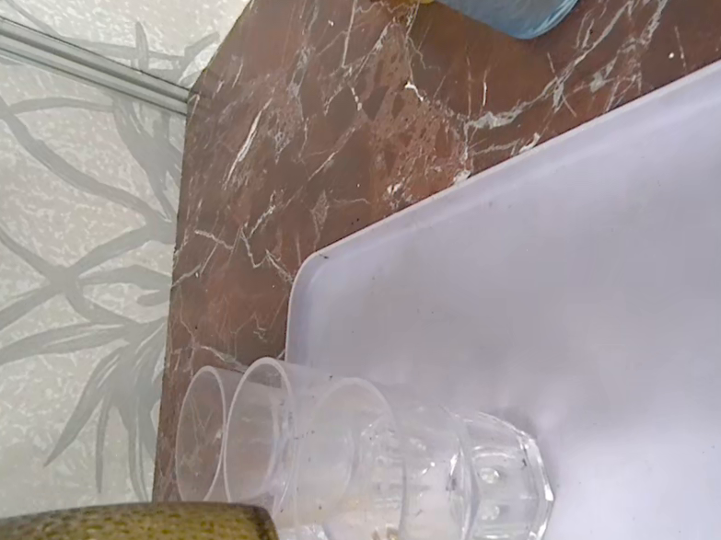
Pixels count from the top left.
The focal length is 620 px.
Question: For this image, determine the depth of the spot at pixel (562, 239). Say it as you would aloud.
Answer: Twenty-nine centimetres

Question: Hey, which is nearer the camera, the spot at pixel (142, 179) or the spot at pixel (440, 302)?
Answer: The spot at pixel (440, 302)

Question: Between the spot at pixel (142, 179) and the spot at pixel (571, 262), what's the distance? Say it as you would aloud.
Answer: Seventy-seven centimetres

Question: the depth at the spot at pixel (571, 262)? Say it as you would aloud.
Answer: Twenty-nine centimetres

